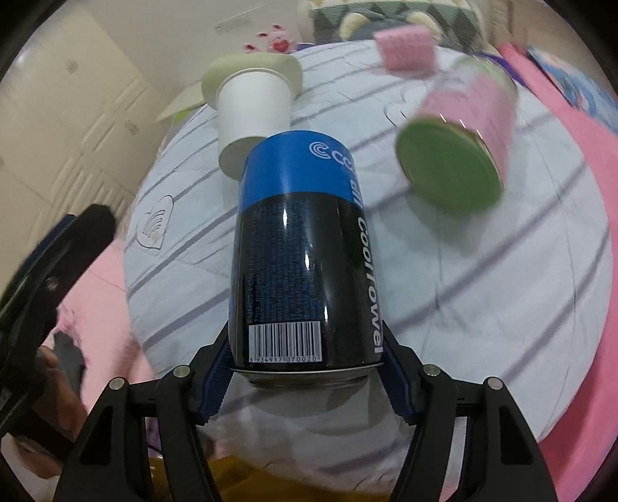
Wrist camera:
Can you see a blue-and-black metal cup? yes
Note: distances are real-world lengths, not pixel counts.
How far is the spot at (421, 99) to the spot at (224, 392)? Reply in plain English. The spot at (224, 392) lies at a distance from the spot at (421, 99) of about 10.6in.
